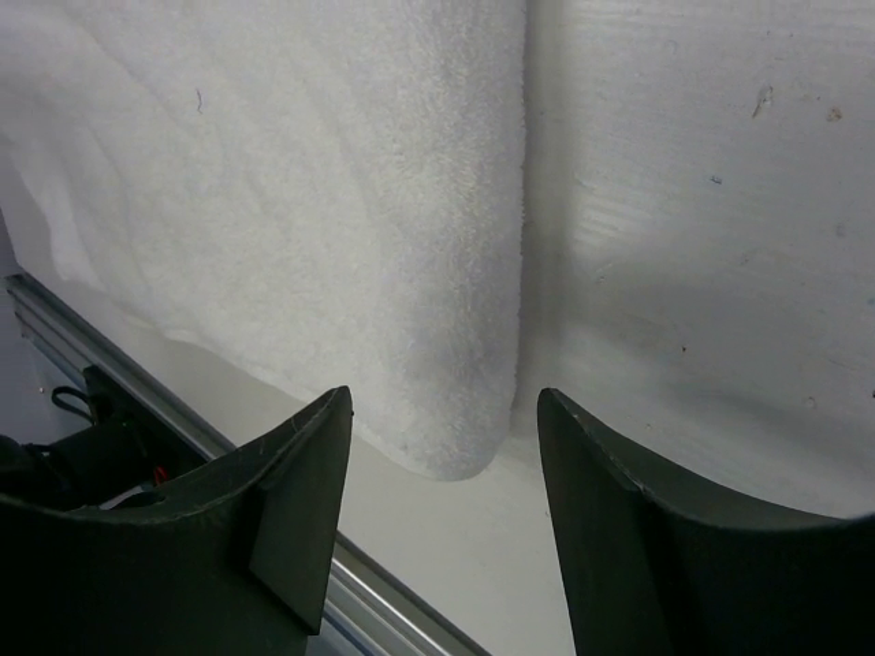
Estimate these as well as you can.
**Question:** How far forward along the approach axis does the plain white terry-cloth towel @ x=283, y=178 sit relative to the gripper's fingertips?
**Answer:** Roughly 4.0 inches ahead of the tips.

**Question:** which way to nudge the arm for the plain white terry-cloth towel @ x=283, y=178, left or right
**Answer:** Looks like left.

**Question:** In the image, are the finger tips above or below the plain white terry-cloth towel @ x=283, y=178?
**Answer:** The finger tips appear below the plain white terry-cloth towel @ x=283, y=178 in the image.

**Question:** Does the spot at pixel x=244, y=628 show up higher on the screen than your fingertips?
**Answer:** No.

